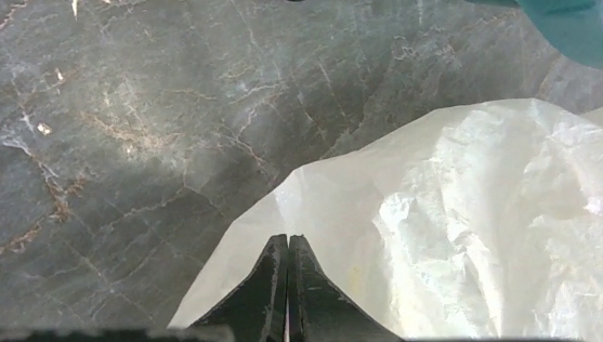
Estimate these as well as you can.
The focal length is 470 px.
The photo places the spot at (366, 75) at a depth of 20.5 cm.
From where the picture was taken, the spot at (367, 95) is about 20.8 cm away.
Going straight from the spot at (370, 303) to the spot at (335, 268) covers 1.8 cm.
From the viewpoint of this photo, the spot at (8, 73) is 12.5 cm away.
The depth of the spot at (370, 303) is 13.8 cm.
The spot at (130, 157) is at a depth of 14.9 cm.
